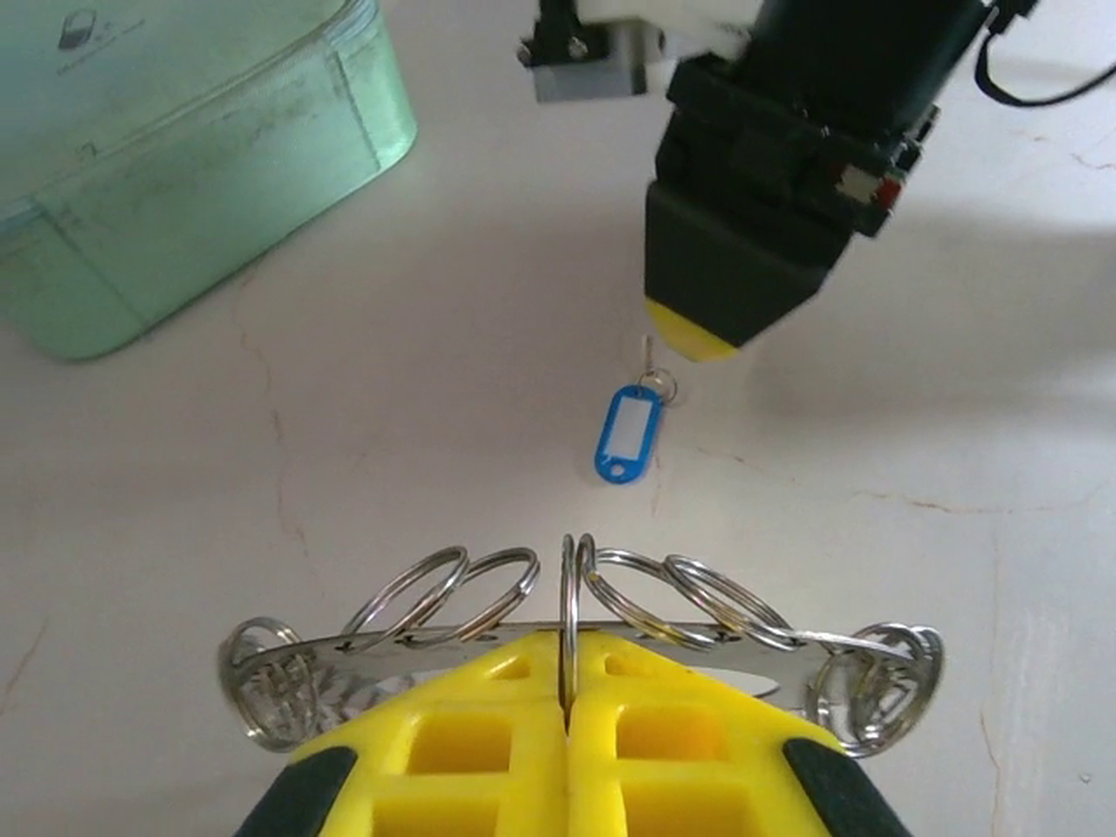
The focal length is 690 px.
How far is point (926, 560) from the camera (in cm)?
26.2
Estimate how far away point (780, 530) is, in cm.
27.3
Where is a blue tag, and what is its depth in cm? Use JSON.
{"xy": [630, 431], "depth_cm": 30.1}
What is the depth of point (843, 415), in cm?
29.8
